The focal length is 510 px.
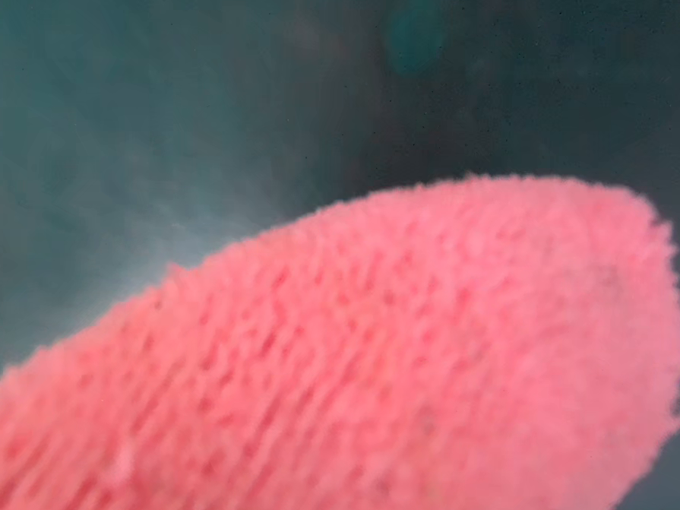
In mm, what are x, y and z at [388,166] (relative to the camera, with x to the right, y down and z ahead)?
(9, -17, 121)

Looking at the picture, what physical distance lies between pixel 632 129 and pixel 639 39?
1.5 cm

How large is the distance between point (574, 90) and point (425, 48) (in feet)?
0.092

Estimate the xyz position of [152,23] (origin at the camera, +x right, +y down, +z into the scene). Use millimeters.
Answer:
(-43, -49, 115)

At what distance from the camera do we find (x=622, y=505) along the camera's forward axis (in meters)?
0.140

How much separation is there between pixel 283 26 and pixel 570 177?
2.55 inches

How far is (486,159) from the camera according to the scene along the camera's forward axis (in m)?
0.119

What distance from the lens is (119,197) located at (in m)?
0.127

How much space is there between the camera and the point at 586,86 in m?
0.114

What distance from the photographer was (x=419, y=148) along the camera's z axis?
0.119 metres

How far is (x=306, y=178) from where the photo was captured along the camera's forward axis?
12.3 cm

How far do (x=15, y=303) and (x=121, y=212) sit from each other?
1.98 inches

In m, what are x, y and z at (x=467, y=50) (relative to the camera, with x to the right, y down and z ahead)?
(0.023, -0.036, 0.114)

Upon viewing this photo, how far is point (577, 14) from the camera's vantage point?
111mm

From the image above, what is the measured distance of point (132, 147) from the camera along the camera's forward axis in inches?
4.86

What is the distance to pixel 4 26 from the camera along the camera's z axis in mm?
117

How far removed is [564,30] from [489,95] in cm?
1.5

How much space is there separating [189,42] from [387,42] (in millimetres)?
43
